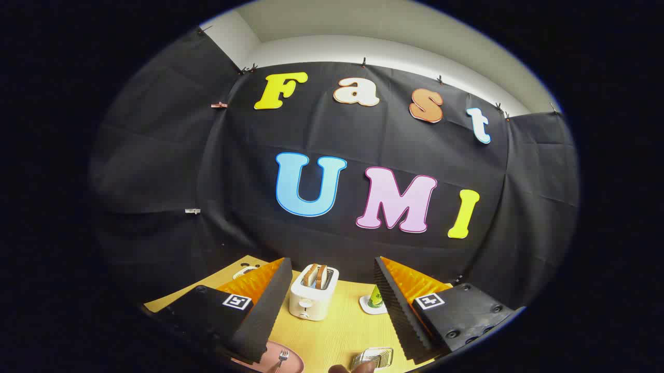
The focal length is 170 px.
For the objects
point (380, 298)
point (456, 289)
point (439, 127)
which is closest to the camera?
point (456, 289)

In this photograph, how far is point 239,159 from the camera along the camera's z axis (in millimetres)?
813

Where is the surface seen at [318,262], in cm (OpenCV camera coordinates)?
(-9.3, 40.6, 79.6)

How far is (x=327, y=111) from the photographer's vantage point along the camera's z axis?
0.743 meters

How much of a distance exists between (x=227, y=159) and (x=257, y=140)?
0.766 ft

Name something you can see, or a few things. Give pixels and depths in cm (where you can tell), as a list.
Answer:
- white toaster (313, 300): 39.5 cm
- white coaster (365, 305): 52.2 cm
- light wooden tabletop (332, 331)
- black cloth wall (155, 171)
- wire cutlery holder (374, 357)
- pink plate (291, 363)

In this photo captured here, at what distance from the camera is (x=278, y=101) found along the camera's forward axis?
770mm

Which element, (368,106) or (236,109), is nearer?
(368,106)

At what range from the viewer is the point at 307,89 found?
0.747 meters

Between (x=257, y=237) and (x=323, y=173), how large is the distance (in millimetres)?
536

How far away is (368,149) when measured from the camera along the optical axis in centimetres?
73.4

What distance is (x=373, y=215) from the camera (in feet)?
2.455

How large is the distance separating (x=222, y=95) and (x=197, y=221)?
0.965 metres

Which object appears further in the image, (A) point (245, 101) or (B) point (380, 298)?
(A) point (245, 101)

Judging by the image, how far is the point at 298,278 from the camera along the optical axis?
482mm

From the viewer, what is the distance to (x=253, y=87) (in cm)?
78.2

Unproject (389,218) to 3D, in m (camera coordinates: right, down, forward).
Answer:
(0.240, 0.133, 0.740)

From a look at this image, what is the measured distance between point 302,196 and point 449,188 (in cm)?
71.5
